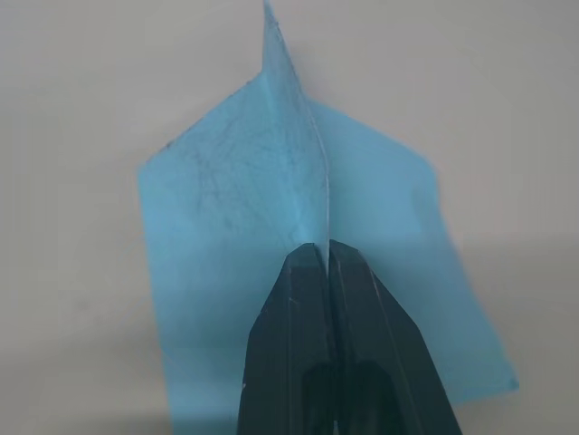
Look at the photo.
Tell me the distance from the viewpoint to the spot at (304,169). Report lengths in inches. Return JSON.
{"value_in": 4.3}
What is the Euclidean distance between the spot at (265,330) and the spot at (165,206) in inches? Return JSON.
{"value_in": 2.4}
How far does the camera sit from the spot at (265,330) in inches? Return JSON.
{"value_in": 2.5}
If I'm looking through this camera, how far away is the spot at (254,241) in inches? Return JSON.
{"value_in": 4.1}
Distance of the spot at (352,116) relative to the spot at (138,238) in inches? Return JSON.
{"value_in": 3.2}
Distance of the spot at (304,169) relative to the spot at (254,241) in inches? Return JSON.
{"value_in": 1.0}
